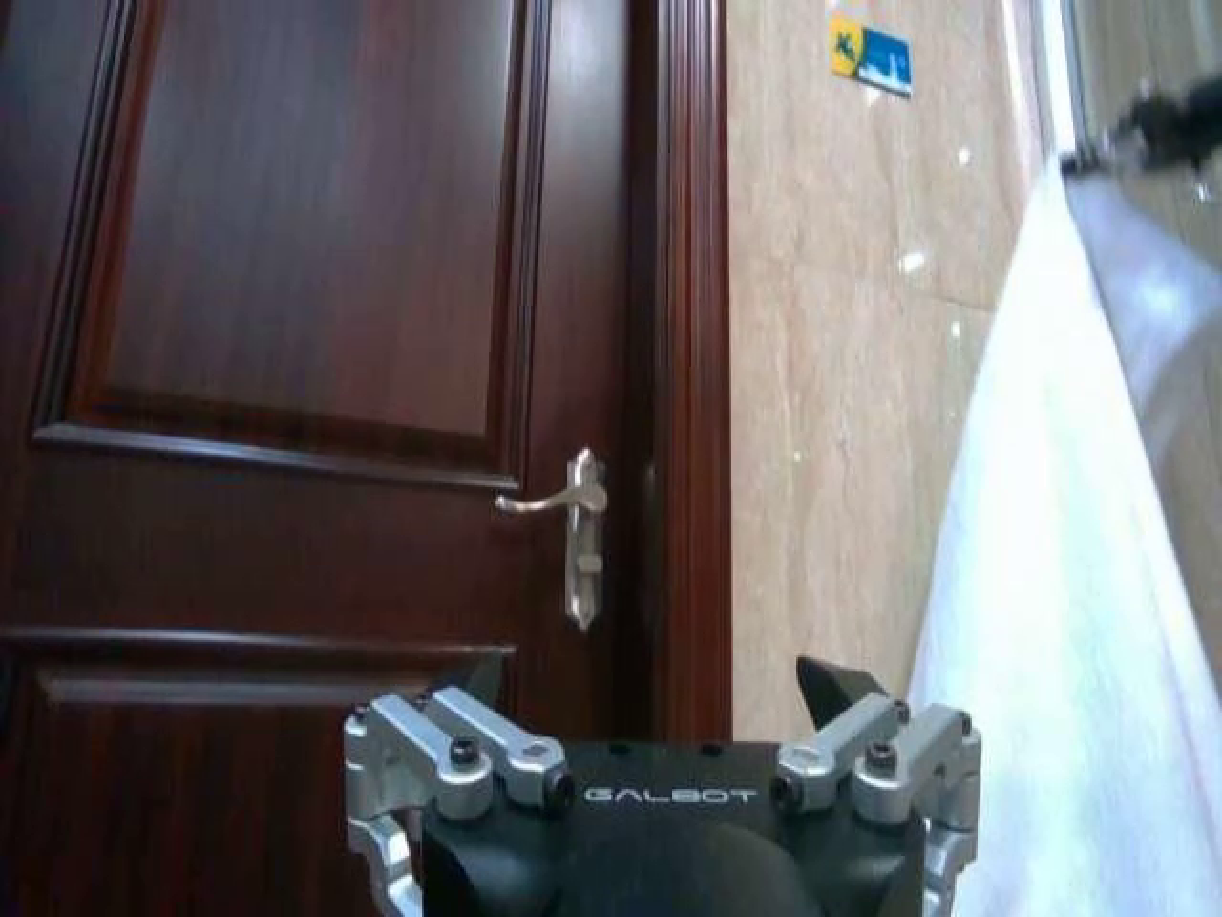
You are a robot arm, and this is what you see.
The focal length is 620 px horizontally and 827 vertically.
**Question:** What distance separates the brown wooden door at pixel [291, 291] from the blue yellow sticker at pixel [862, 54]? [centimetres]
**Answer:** approximately 71.8 cm

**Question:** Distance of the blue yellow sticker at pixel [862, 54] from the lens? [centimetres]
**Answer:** approximately 79.8 cm

